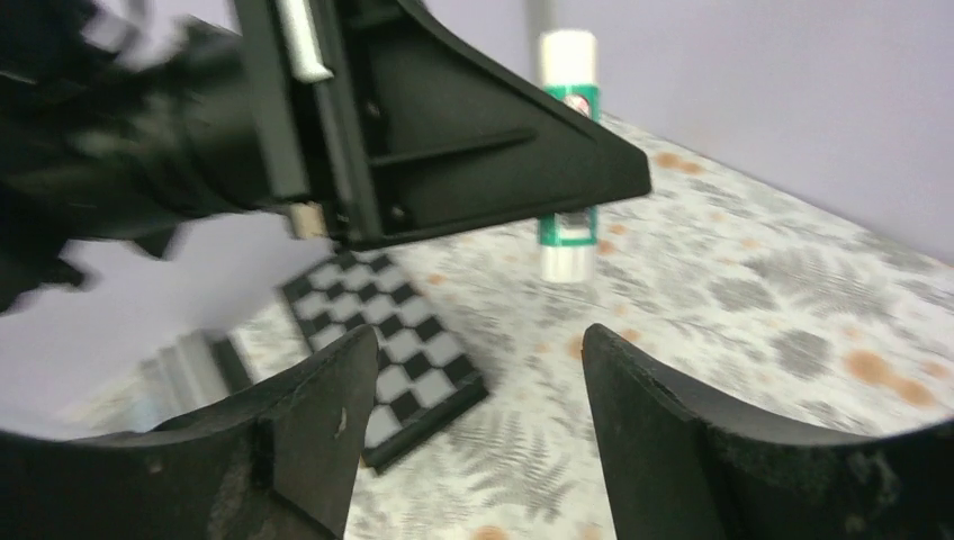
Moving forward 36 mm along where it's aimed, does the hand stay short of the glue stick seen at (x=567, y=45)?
yes
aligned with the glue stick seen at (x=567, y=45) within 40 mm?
no
